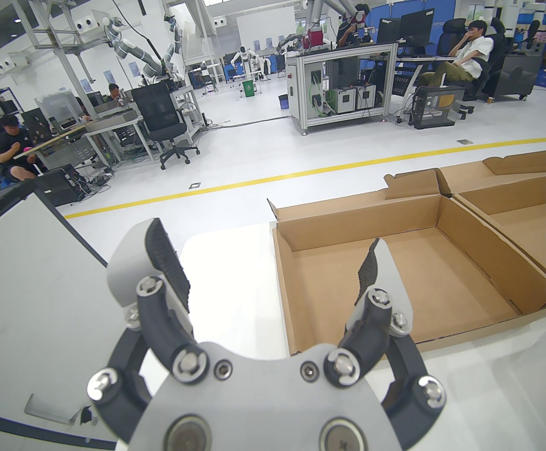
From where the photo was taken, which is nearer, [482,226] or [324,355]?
[324,355]

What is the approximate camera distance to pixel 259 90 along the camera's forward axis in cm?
552.5

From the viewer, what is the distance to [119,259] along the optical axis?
0.274ft

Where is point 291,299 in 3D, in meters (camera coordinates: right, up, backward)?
(0.032, -0.090, -0.259)

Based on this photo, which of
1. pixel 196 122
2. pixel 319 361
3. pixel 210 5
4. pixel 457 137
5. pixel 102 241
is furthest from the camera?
pixel 210 5

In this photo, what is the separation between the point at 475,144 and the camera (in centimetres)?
196.0

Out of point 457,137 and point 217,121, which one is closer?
point 457,137

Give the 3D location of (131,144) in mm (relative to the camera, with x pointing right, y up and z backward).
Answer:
(-2382, 1489, -3502)

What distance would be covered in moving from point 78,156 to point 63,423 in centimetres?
395.8

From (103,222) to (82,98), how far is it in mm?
2627

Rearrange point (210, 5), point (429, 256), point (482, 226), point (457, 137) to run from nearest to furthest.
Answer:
point (482, 226), point (429, 256), point (457, 137), point (210, 5)

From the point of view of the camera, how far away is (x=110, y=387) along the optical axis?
60 mm

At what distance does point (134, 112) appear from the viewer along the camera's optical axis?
2.877m

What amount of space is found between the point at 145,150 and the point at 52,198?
1.522 meters

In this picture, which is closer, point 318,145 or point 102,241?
point 102,241

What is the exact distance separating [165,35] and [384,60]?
3486mm

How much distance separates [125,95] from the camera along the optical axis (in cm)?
315.0

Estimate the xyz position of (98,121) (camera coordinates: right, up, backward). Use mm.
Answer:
(-2464, 1564, -2839)

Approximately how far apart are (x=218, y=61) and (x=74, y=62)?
11.761 feet

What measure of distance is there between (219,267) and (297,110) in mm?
3021

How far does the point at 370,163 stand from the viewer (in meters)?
1.992

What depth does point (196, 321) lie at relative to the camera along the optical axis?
33.3cm

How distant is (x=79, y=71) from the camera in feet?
10.581
